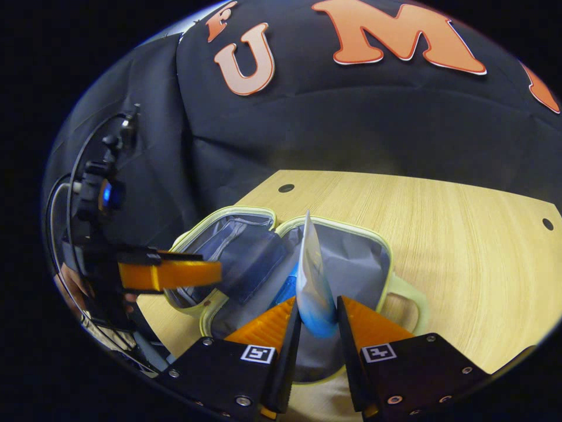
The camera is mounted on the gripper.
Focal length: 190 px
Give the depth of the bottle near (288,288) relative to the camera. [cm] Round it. Around 27 centimetres
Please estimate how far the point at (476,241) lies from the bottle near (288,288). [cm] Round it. Around 38 centimetres
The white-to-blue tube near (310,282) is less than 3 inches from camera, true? No
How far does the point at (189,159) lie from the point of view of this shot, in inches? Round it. Around 32 inches
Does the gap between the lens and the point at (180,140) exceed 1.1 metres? No
